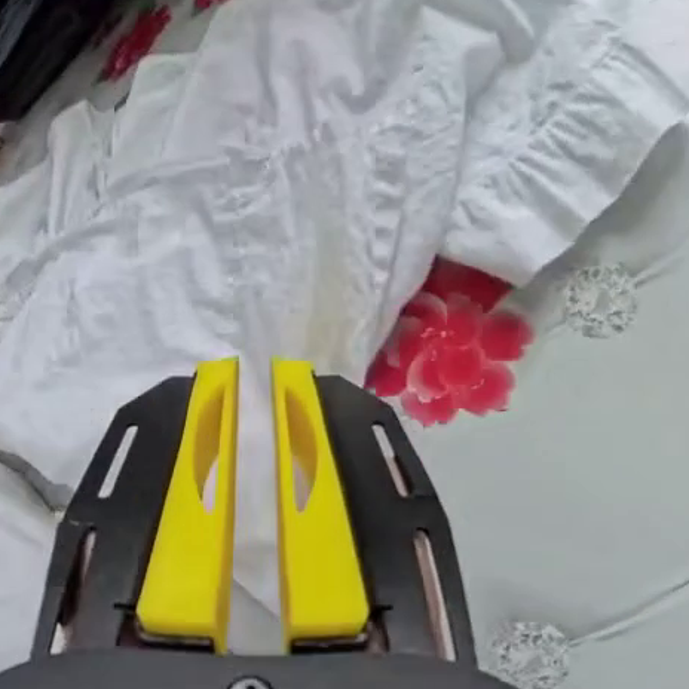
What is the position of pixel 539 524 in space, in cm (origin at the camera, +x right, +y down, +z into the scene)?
(7.1, 6.0, 13.4)

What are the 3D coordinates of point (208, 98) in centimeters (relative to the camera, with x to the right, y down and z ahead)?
(-8.5, -17.3, 25.4)

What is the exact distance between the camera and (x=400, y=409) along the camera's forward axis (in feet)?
0.551

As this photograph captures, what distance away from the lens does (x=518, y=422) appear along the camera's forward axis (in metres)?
0.147

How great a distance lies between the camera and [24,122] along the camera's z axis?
0.548m

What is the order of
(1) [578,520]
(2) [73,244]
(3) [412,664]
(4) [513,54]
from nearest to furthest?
(3) [412,664] < (1) [578,520] < (4) [513,54] < (2) [73,244]

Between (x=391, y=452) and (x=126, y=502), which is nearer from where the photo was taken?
(x=126, y=502)

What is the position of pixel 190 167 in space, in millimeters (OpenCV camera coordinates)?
(-95, -118, 247)

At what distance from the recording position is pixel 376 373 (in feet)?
0.571

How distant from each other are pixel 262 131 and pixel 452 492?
0.214 m

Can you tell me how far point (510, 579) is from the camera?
0.132 meters

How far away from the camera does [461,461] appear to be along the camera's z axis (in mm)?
152

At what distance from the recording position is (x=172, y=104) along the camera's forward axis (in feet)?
0.953

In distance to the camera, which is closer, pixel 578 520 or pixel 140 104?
pixel 578 520

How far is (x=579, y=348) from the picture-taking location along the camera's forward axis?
144mm

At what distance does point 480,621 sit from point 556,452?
0.216 ft

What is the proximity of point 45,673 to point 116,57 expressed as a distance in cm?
59.9

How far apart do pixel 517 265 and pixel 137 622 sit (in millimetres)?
154

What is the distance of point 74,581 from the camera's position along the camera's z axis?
5.3 centimetres

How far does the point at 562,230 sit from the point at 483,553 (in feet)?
0.396

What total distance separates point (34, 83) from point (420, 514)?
2.790 feet

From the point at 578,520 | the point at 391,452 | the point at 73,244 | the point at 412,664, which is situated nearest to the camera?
the point at 412,664
